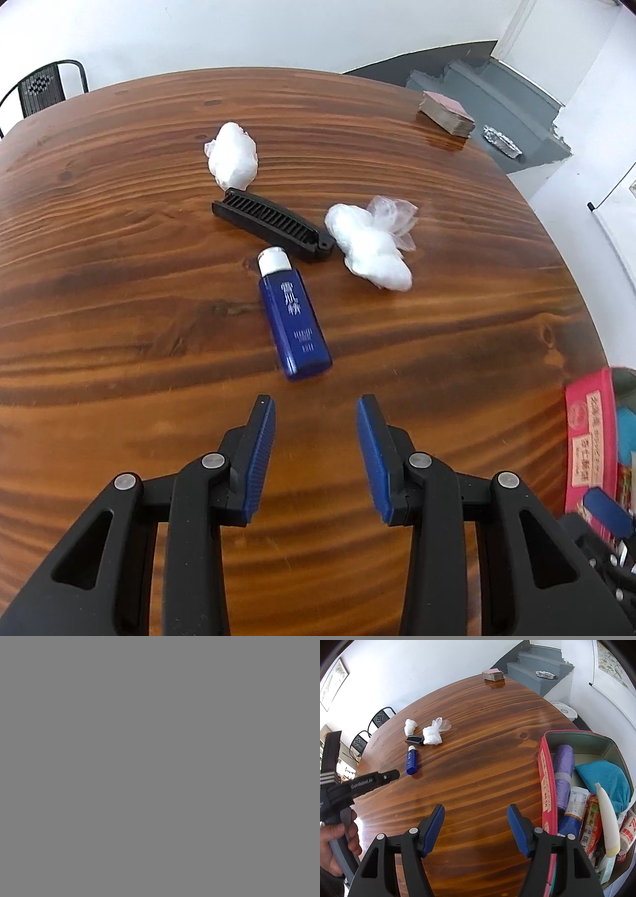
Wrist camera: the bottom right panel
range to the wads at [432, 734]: 26.7cm
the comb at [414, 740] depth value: 31.5cm
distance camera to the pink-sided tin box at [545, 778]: 14.7cm
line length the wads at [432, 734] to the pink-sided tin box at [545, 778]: 25.4cm
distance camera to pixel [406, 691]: 132.9cm
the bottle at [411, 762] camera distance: 25.6cm
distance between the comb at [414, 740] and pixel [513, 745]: 27.2cm
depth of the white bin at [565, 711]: 79.9cm
